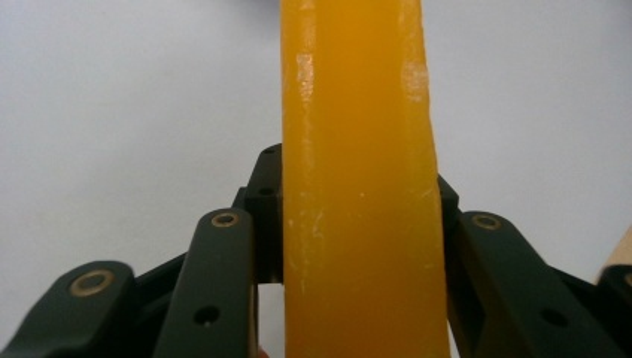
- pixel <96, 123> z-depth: 19.9 centimeters
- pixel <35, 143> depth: 19.2 centimeters
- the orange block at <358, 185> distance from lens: 7.2 centimeters
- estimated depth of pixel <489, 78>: 23.0 centimeters
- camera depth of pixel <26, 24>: 21.3 centimeters
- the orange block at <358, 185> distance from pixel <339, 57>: 3.1 centimeters
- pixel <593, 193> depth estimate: 21.3 centimeters
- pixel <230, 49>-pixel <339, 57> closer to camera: pixel <339, 57>
